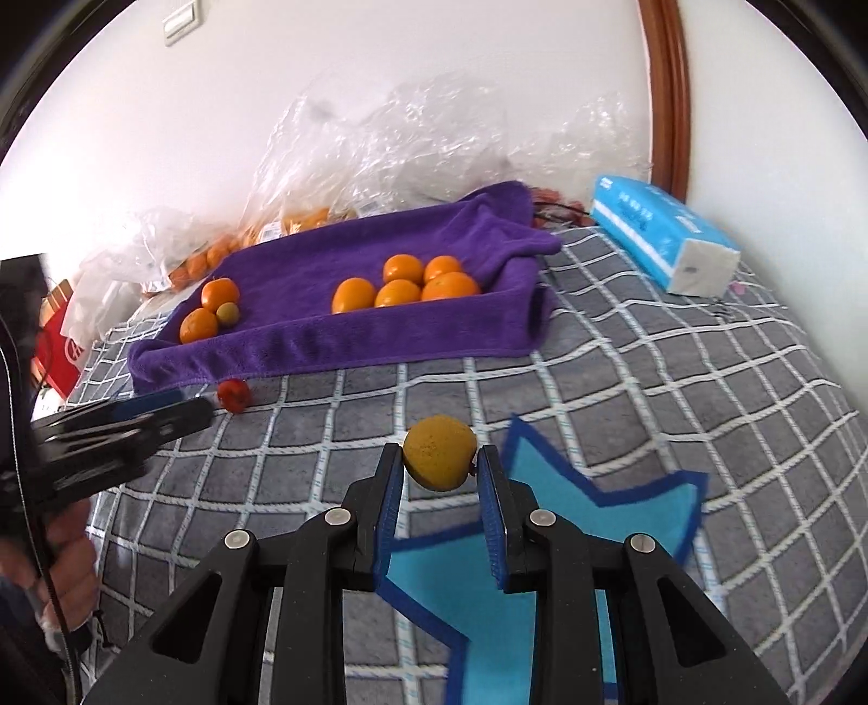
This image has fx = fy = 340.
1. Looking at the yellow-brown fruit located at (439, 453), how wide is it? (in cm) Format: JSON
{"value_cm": 2.4}
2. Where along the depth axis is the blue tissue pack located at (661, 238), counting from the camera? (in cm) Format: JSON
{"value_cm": 21.6}
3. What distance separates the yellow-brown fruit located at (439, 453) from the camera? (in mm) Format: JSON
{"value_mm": 106}
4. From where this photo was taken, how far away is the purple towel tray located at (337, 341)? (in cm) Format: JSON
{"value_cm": 20.6}
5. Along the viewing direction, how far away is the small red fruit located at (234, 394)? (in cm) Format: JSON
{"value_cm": 19.2}
